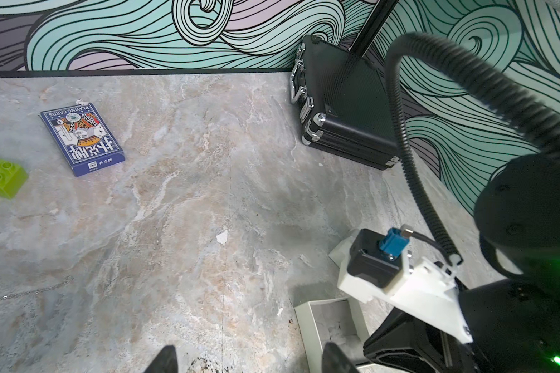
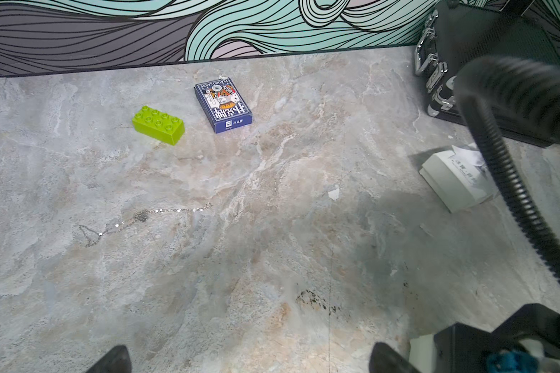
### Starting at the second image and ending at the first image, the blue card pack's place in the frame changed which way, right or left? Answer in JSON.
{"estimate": "left"}

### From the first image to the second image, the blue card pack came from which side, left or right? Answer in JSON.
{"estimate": "left"}

